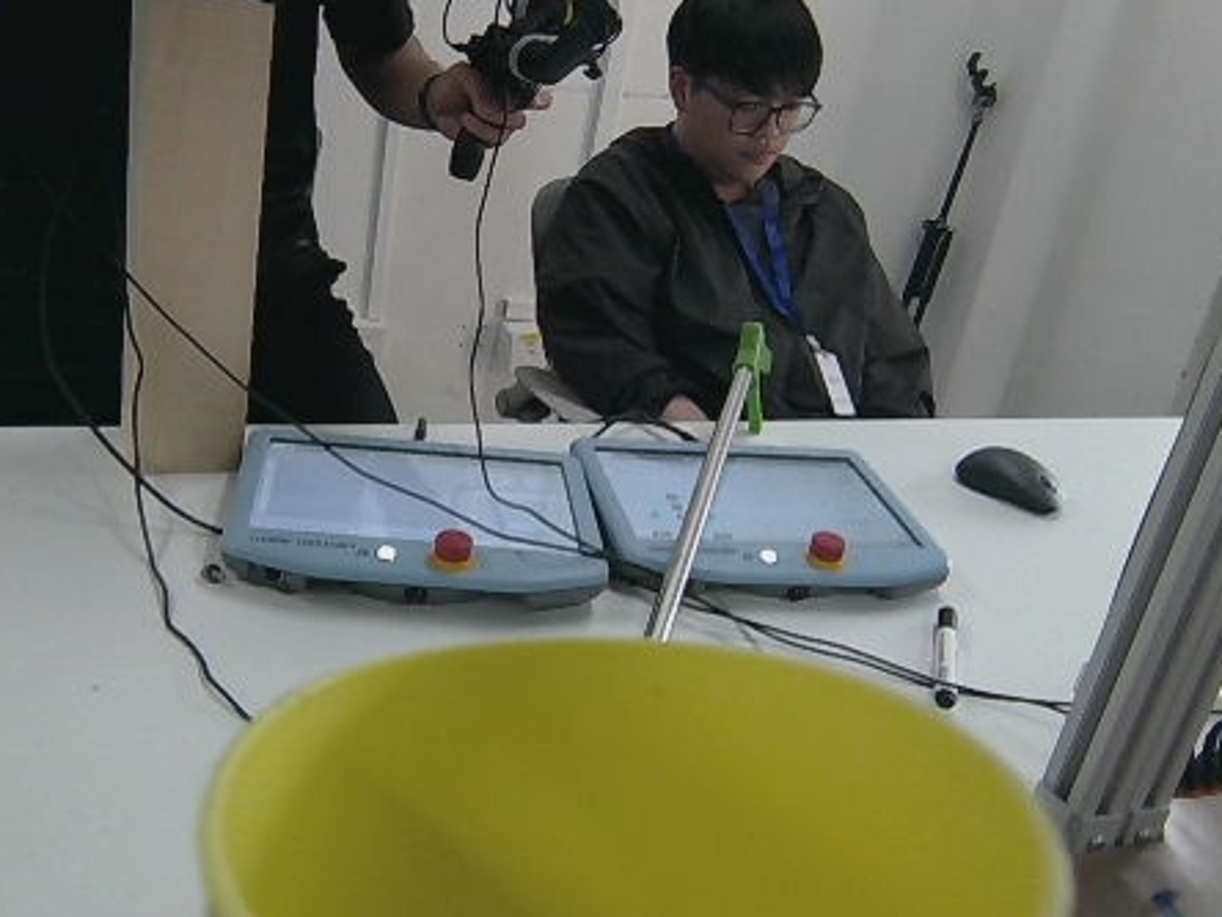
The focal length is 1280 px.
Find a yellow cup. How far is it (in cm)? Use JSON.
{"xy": [499, 855], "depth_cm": 14.8}
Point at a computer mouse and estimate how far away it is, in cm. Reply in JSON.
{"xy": [1005, 475], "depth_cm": 130.7}
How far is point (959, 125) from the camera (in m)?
2.90
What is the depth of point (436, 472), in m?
1.12
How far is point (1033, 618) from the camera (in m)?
1.10
